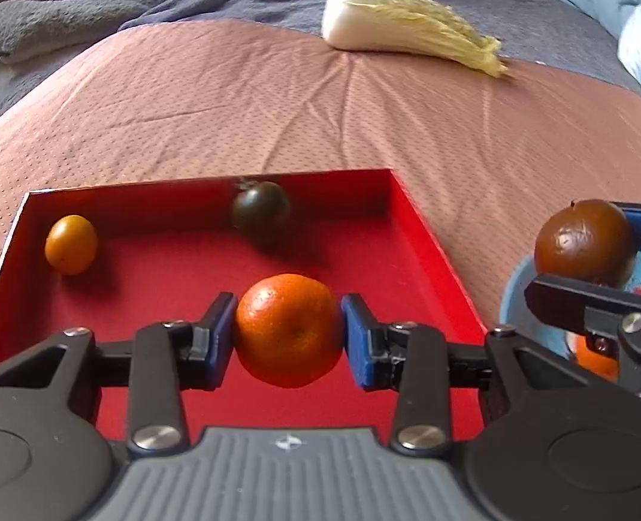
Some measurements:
Pixel 528,157 nearer to the lens than the small orange fruit at 71,244? Answer yes or no. no
Is there a pink bedspread in view? Answer yes or no. yes
What's the depth to the orange mandarin at 290,330, in millimeters? No need to be exact. Number only. 134
Please report the distance between the lens and the napa cabbage. Use millimeters. No need to be exact. Number only. 451
